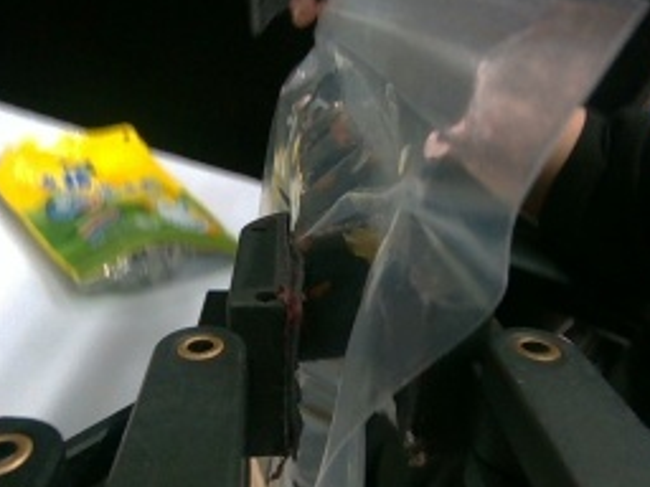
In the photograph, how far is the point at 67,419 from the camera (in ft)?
0.85

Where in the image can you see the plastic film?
[407,194]

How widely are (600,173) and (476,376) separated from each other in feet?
1.33

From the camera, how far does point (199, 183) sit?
520 mm

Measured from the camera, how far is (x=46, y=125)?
524mm

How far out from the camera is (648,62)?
1.39 meters

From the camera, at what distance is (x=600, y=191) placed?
0.43 meters

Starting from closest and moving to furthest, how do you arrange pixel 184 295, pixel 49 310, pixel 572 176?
1. pixel 49 310
2. pixel 184 295
3. pixel 572 176

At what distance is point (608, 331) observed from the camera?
0.45m

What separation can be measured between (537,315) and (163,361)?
43.4 centimetres

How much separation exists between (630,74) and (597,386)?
5.161 ft

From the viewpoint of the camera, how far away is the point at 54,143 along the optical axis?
0.47 meters

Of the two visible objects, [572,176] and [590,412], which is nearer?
[590,412]

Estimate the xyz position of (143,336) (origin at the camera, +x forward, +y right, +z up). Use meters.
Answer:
(0.325, -0.110, -0.056)

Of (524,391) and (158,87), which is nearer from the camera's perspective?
(524,391)

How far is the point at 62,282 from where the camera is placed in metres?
0.34

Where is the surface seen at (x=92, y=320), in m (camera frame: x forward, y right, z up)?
(0.321, -0.140, -0.047)

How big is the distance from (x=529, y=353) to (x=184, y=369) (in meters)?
0.05
